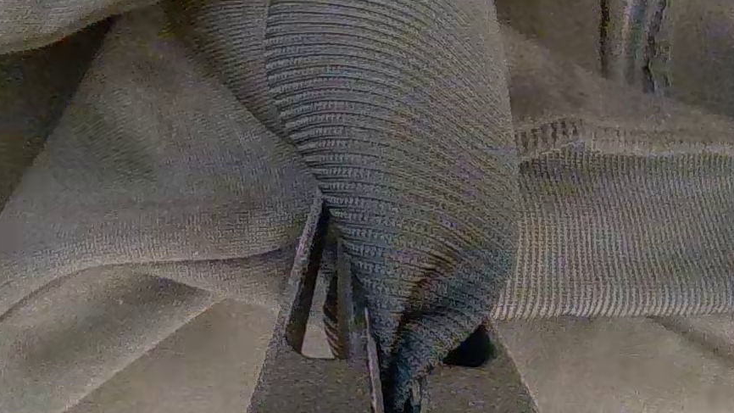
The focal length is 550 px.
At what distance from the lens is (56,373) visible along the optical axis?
145 mm

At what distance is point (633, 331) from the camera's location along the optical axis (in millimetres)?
201

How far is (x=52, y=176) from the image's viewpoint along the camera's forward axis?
135 mm

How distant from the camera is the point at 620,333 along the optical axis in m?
0.201

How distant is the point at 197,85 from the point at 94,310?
0.068 m

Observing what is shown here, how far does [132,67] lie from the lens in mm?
133

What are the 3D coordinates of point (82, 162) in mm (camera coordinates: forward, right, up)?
(135, -72, 11)

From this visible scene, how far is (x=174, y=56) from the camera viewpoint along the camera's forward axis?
0.436 feet

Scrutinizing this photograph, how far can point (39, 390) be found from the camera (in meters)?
0.144

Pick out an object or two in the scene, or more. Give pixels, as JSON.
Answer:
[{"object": "garment", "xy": [389, 109]}]

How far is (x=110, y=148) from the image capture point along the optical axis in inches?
5.28

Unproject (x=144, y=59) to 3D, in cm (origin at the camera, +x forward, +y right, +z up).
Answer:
(13.3, -5.5, 3.7)
